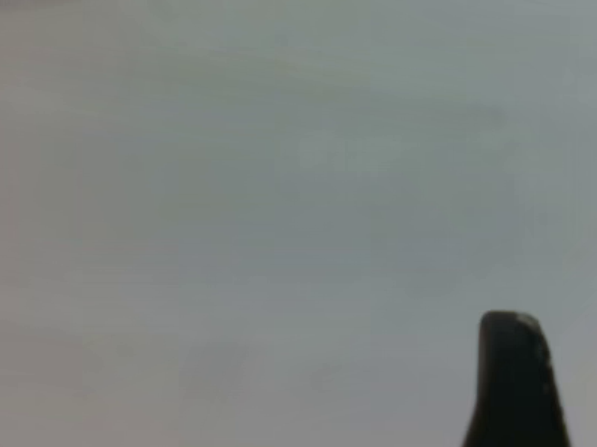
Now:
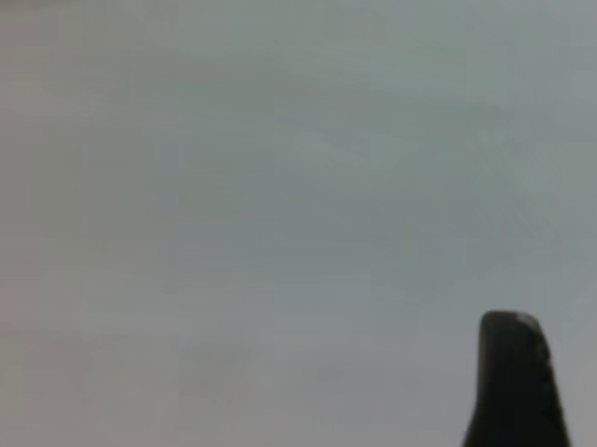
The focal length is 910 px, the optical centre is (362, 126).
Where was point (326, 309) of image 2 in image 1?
[325, 309]
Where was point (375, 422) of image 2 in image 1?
[374, 422]
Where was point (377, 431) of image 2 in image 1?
[376, 431]
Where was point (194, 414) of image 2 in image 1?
[193, 414]
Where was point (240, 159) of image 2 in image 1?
[240, 159]
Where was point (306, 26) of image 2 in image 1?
[306, 26]
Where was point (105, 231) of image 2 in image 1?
[105, 231]
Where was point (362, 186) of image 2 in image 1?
[361, 186]
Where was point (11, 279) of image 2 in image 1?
[11, 279]
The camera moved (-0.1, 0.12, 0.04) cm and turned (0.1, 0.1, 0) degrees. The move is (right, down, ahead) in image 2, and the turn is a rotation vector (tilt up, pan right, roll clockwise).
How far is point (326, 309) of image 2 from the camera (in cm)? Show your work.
In image 1: (325, 309)
Lens distortion: small
With the camera's turn undone = (325, 309) rotated by (-0.1, -0.1, 0) degrees = (323, 311)
Disparity in x = 323 − 326 = -3 px, too small to triangulate
Depth by eye ≈ 48.1 cm
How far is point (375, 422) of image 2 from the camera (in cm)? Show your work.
In image 1: (374, 422)
Lens distortion: small
With the camera's turn undone = (374, 422) rotated by (-0.1, -0.1, 0) degrees = (372, 424)
Disparity in x = 372 − 375 = -3 px, too small to triangulate
Depth by eye ≈ 45.5 cm
